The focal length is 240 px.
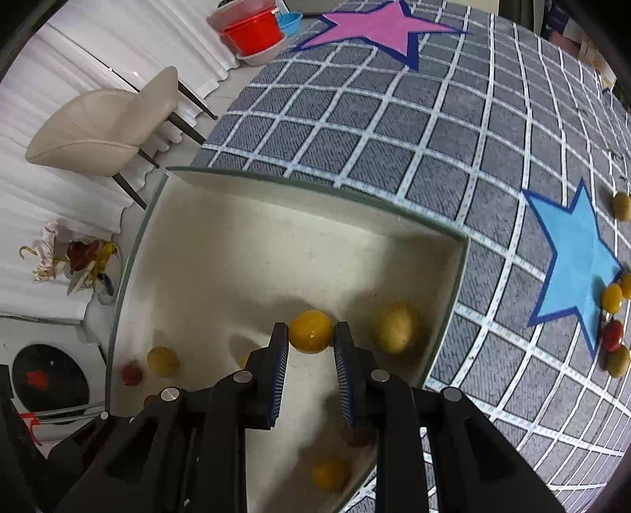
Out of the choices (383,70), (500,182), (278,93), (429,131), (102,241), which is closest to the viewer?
(500,182)

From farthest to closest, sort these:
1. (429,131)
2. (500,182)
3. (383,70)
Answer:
(383,70) > (429,131) > (500,182)

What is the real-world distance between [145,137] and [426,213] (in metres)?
0.87

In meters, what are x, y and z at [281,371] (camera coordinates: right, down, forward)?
(-0.011, 0.039, 0.087)

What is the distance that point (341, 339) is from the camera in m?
0.10

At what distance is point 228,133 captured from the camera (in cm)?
19.0

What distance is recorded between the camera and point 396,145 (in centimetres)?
14.0

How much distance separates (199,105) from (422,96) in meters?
1.22

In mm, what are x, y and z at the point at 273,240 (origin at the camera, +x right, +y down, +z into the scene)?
(-23, -18, 152)

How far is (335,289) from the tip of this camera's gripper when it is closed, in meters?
0.03

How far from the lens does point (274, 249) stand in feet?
0.49

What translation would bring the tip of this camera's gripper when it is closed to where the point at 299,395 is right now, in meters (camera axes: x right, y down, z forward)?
(-0.007, 0.037, -0.001)

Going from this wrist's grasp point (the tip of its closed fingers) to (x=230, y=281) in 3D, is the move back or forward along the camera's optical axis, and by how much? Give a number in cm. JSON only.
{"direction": "forward", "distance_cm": 2.7}

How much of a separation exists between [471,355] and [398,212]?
0.09m

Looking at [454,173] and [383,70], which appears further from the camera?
[383,70]

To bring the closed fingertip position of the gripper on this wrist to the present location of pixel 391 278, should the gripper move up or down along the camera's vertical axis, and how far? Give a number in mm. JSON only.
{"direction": "up", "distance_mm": 32}

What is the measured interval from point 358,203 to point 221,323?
0.373ft

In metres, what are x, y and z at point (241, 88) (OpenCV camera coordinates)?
(-0.384, -1.015, 1.050)

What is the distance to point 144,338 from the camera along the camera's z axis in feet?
0.58

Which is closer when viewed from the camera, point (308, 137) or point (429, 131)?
point (429, 131)

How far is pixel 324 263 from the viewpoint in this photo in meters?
0.14

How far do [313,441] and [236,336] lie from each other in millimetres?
83

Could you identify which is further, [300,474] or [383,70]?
[383,70]

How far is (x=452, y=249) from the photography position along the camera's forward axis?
3.97 inches

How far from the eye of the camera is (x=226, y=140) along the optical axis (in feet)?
0.62

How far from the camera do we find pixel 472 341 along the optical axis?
0.11m

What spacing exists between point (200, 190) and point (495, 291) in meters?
0.22
